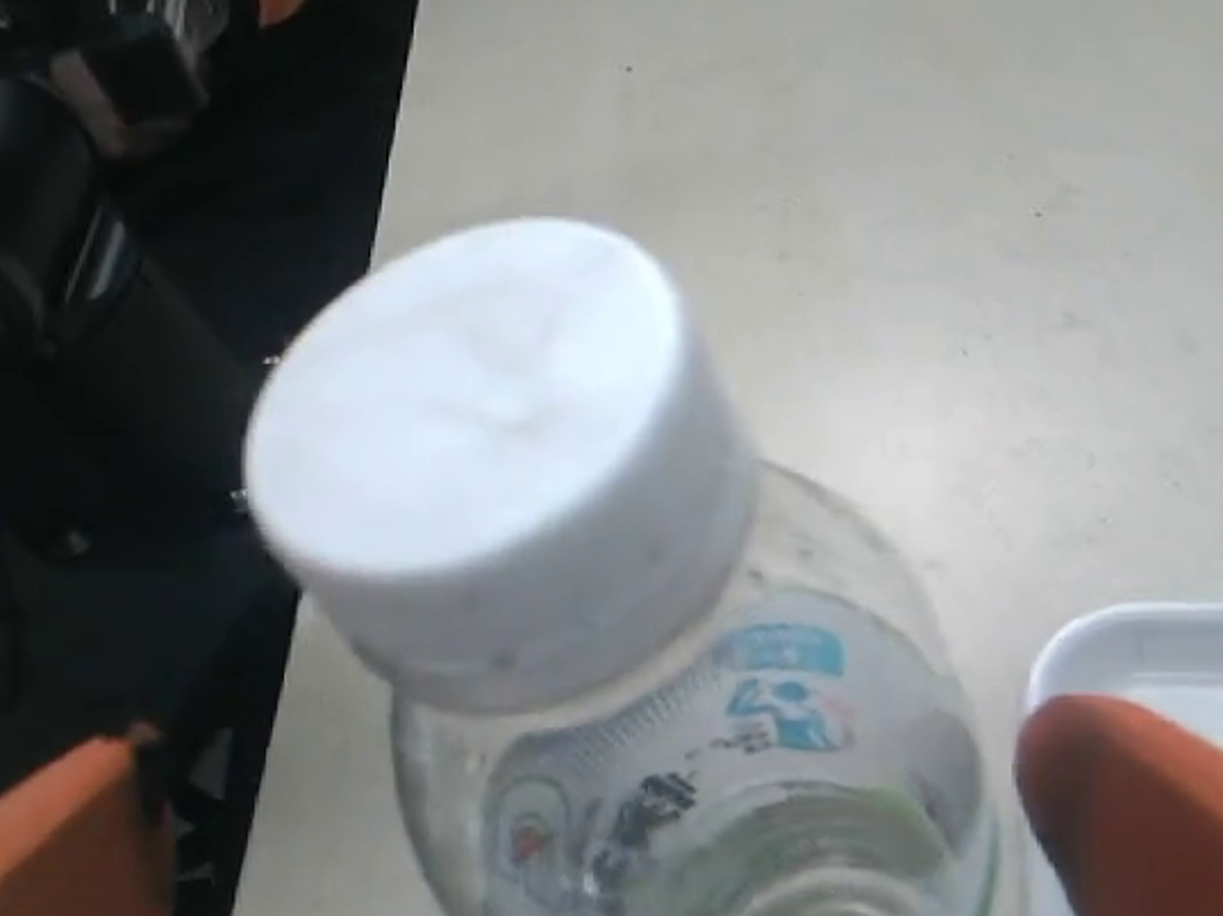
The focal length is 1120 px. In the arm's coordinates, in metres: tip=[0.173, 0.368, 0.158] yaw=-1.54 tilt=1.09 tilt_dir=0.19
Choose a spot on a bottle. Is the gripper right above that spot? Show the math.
Bottle: pixel (635, 753)
Going straight down, the gripper lands at: (623, 813)
Error right in the image ≈ 0.007 m
Error up in the image ≈ -0.004 m
Image right, in the arm's axes = (cos(yaw), sin(yaw)) = (cos(-1.54), sin(-1.54)) = (0.031, -1.000)
Image up, in the arm's axes = (-sin(yaw), cos(yaw)) = (1.000, 0.031)
Move = error right × image right + error up × image up = 0.007 × (0.031, -1.000) + (-0.004) × (1.000, 0.031) = (-0.004, -0.007) m
Goal = tip + move = (0.173, 0.368) + (-0.004, -0.007) = (0.169, 0.361) m
Length of the move = √((-0.004)² + (-0.007)²) = 0.008 m
Lined up (within 0.02 m)? 0.008 < 0.02, so yes
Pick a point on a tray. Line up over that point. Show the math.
Tray: pixel (1169, 648)
Going straight down, the gripper lands at: (623, 813)
Error right in the image ≈ 0.102 m
Error up in the image ≈ 0.109 m
Image right, in the arm's axes = (cos(yaw), sin(yaw)) = (cos(-1.54), sin(-1.54)) = (0.031, -1.000)
Image up, in the arm's axes = (-sin(yaw), cos(yaw)) = (1.000, 0.031)
Move = error right × image right + error up × image up = 0.102 × (0.031, -1.000) + 0.109 × (1.000, 0.031) = (0.112, -0.099) m
Goal = tip + move = (0.173, 0.368) + (0.112, -0.099) = (0.285, 0.269) m
Length of the move = √(0.112² + (-0.099)²) = 0.149 m
Already lined up (within 0.02 m)? 0.149 ≥ 0.02, so no
